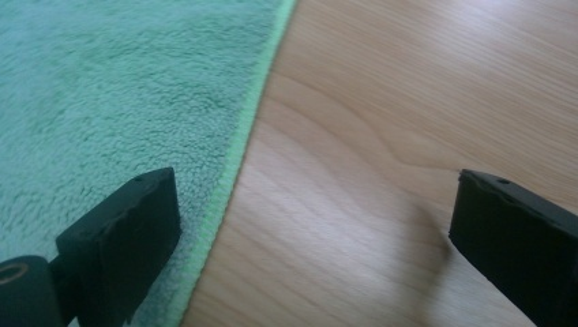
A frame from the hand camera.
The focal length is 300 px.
depth to point <357, 198> = 4.2 in
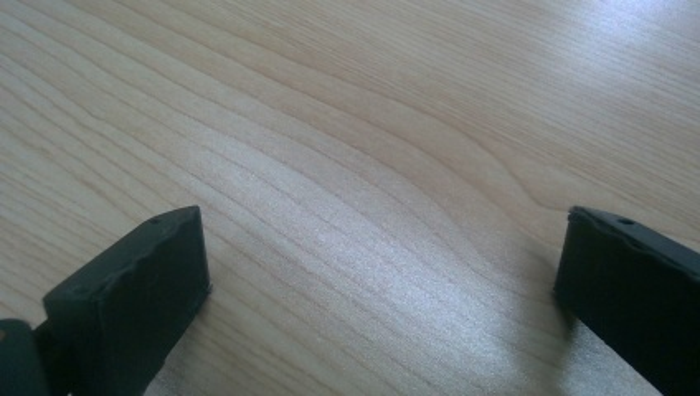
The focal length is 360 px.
depth to point <354, 150> = 4.5 in
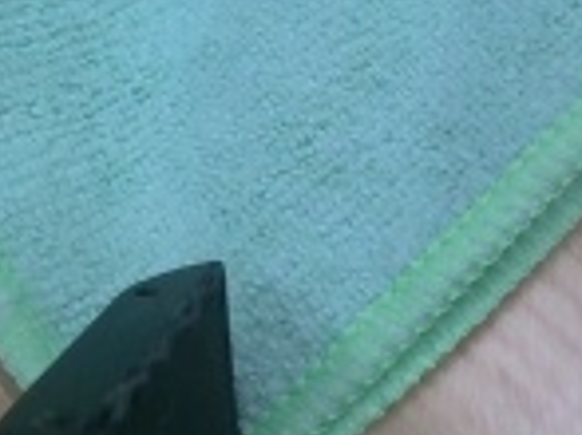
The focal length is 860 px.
depth to point <69, 227> = 4.3 in
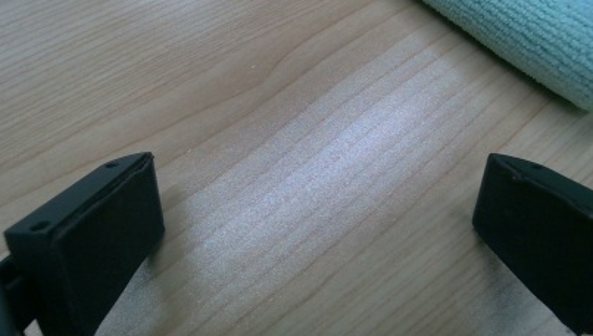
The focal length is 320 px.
depth to point <470, 30> = 4.8 in
